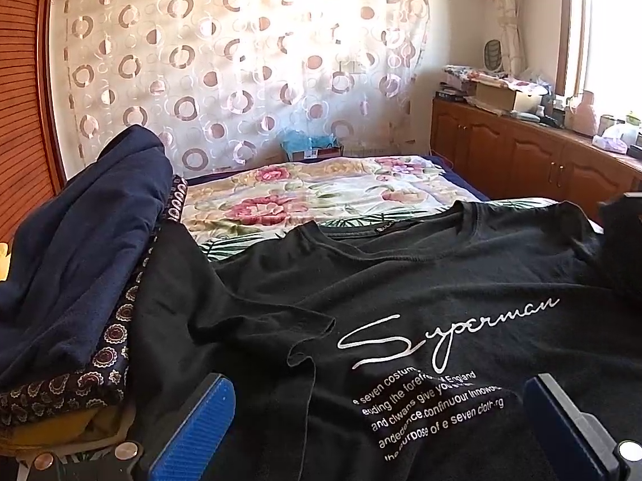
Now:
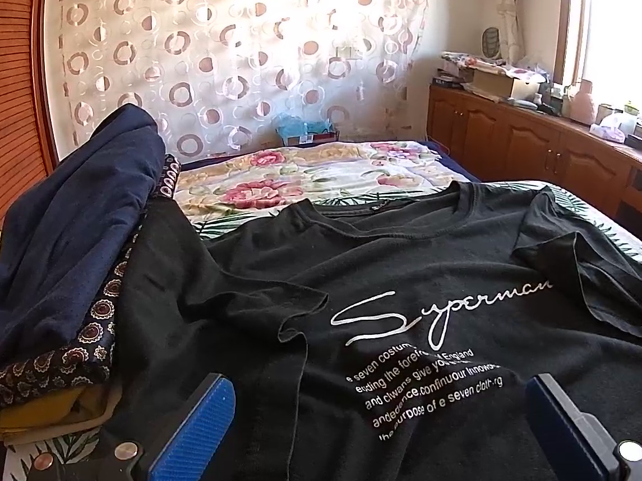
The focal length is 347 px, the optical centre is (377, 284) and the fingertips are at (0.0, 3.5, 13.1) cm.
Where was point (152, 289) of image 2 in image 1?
[164, 313]
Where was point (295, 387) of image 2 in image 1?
[303, 411]
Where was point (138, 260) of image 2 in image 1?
[149, 285]
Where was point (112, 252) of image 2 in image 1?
[123, 276]
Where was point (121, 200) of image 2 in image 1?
[131, 223]
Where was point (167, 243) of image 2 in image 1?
[178, 268]
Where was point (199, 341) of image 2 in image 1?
[210, 365]
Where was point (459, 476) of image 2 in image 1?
out of view
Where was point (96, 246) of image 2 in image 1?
[107, 270]
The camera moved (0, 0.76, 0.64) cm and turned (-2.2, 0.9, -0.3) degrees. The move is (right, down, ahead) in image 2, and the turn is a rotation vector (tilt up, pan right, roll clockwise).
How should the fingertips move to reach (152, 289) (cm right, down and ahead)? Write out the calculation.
Same point in image 1: (164, 313)
Lens distortion: too large to triangulate
Depth by eye ~ 18.0 cm
Right of the camera ~ -13.7 cm
Down from the camera ~ 0.3 cm
Offset = (right, down, depth) - fingertips = (-13.7, 0.3, 18.0) - (0.0, 3.5, 13.1) = (-13.7, -3.2, 4.9) cm
Between the fingers? no
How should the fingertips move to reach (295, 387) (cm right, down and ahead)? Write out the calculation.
Same point in image 1: (303, 411)
Lens distortion: small
Without the rotation = (303, 411) rotated by (2.2, -0.9, 0.3) degrees = (298, 396)
Parallax in y = 396 - 387 = 9 px, too small to triangulate
Depth by eye ~ 16.9 cm
Right of the camera ~ -4.2 cm
Down from the camera ~ 5.3 cm
Offset = (right, down, depth) - fingertips = (-4.2, 5.3, 16.9) - (0.0, 3.5, 13.1) = (-4.2, 1.8, 3.8) cm
Between the fingers? no
